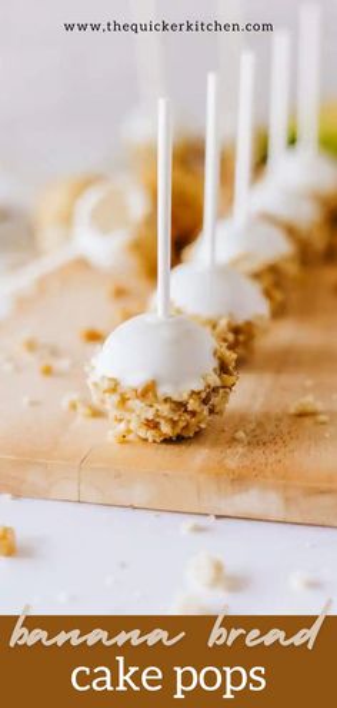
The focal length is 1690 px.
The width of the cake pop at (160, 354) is 4.0cm.
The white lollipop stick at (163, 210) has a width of 0.3cm.
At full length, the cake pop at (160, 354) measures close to 10.1cm.
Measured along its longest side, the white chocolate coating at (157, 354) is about 3.6cm.
